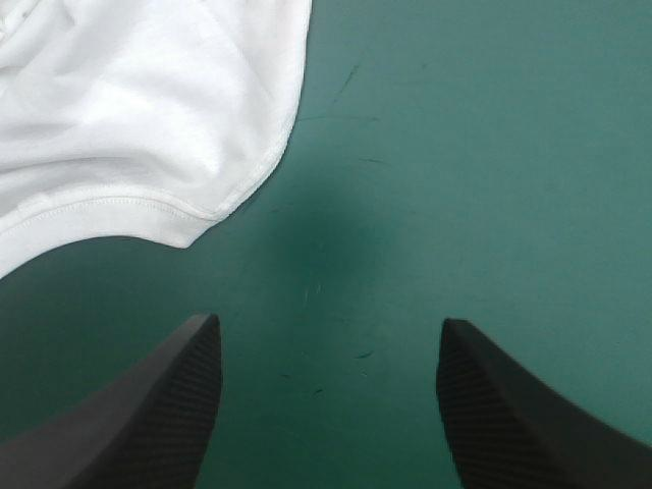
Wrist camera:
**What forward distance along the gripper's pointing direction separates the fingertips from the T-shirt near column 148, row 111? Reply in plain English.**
0.152 m ahead.

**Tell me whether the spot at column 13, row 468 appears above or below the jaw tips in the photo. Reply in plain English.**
The spot at column 13, row 468 appears below the jaw tips in the photo.

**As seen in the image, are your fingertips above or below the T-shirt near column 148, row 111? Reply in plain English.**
In the image, the fingertips are below the T-shirt near column 148, row 111.

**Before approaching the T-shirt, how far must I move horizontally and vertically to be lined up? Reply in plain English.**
Translate 0.090 m left and 0.035 m up.

